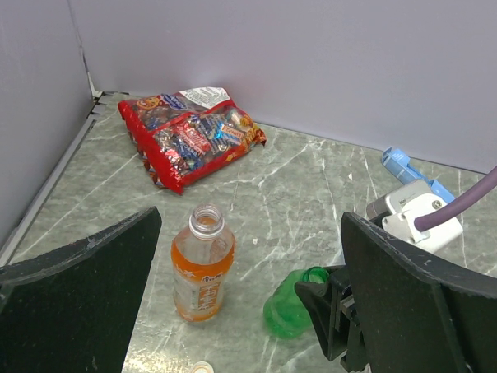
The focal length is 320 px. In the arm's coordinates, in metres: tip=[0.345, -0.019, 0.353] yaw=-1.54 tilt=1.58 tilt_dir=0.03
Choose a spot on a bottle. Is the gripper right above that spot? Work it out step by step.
Bottle: at (203, 247)
Spot straight below the gripper: (196, 361)
Offset right in the picture ≈ -0.015 m (as if seen from straight overhead; perspective puts the point's pixel right of the landing spot)
Offset up in the picture ≈ 0.055 m
Picture right, in the arm's axes = (cos(yaw), sin(yaw)) = (cos(-1.54), sin(-1.54)) = (0.031, -1.000)
Picture up, in the arm's axes = (-sin(yaw), cos(yaw)) = (1.000, 0.031)
Move = offset right · picture right + offset up · picture up = -0.015 · (0.031, -1.000) + 0.055 · (1.000, 0.031) = (0.055, 0.017) m
New position = tip + move = (0.345, -0.019) + (0.055, 0.017) = (0.400, -0.002) m
Distance to move = √(0.055² + 0.017²) = 0.058 m
Lined up (within 0.02 m)? 0.058 ≥ 0.02, so no
